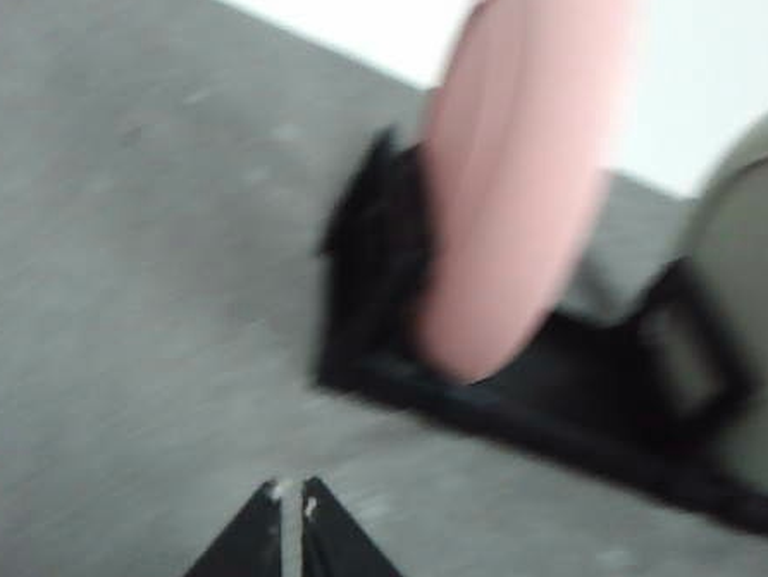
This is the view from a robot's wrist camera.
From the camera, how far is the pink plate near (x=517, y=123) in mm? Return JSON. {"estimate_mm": 266}
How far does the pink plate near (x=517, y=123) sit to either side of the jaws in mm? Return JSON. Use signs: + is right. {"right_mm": 75}
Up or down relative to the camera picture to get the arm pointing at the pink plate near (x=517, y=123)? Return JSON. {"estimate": "up"}
